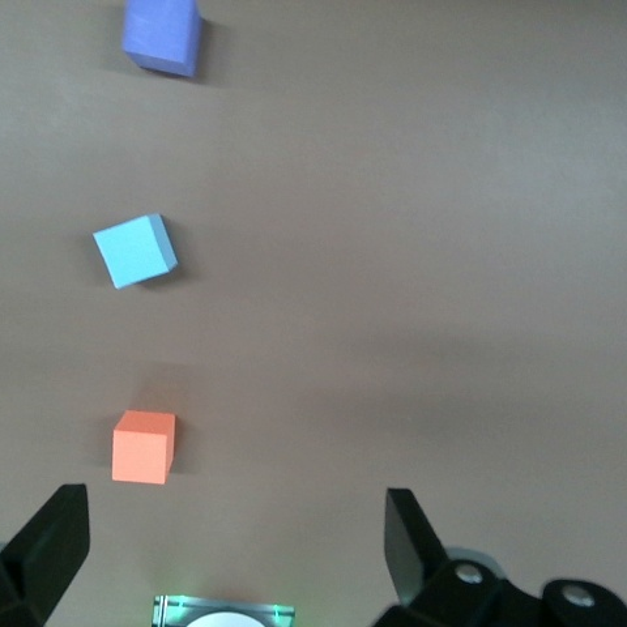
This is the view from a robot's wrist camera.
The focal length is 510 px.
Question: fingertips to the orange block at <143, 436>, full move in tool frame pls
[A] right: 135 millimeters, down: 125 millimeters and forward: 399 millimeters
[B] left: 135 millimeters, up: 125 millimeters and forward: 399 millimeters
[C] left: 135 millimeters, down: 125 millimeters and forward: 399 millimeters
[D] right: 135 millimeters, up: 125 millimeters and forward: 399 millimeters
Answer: [C] left: 135 millimeters, down: 125 millimeters and forward: 399 millimeters

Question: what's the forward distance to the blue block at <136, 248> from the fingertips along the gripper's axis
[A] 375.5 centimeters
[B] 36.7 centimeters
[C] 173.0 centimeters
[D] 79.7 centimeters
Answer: [B] 36.7 centimeters

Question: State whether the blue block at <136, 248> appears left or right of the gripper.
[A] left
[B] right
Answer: [A] left

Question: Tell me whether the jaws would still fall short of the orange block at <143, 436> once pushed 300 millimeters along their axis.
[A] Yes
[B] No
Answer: [A] Yes

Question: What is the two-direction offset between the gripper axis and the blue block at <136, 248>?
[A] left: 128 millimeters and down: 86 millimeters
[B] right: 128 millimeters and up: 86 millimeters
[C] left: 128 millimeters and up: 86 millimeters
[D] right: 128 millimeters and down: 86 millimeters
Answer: [C] left: 128 millimeters and up: 86 millimeters

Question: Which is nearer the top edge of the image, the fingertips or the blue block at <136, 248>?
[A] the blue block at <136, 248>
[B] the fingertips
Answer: [A] the blue block at <136, 248>

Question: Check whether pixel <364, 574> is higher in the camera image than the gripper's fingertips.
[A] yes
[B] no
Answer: [B] no

